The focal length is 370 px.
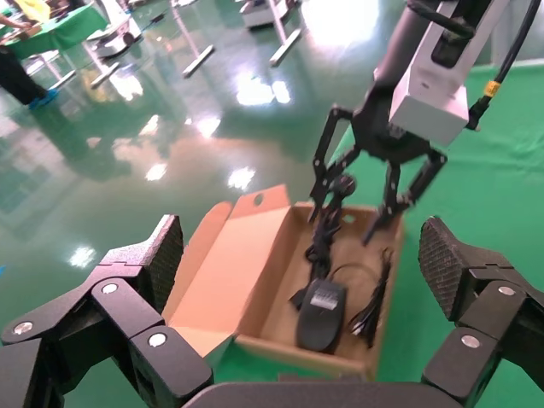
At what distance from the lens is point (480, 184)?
0.57 meters

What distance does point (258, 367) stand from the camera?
0.50 metres

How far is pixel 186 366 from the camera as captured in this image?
8.3 centimetres

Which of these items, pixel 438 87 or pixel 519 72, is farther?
pixel 519 72

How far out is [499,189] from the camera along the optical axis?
1.827 feet

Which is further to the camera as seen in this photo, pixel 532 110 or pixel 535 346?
pixel 532 110

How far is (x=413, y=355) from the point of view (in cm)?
44.1

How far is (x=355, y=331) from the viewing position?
47.2 cm

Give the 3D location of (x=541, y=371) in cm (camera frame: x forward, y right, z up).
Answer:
(10.0, 7.5, -4.6)

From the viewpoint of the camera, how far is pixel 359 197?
64.1cm

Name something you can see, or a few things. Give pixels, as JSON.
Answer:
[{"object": "green-covered table", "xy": [56, 30]}, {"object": "power cord", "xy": [324, 232]}]

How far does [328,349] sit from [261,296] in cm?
12.8

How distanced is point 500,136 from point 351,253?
33.4 centimetres

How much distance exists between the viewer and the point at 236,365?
0.52 metres

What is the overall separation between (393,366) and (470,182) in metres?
0.32

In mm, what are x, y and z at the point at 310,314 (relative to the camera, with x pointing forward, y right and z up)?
(474, 49, -142)

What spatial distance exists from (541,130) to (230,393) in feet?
2.35

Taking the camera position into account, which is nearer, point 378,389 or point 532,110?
point 378,389
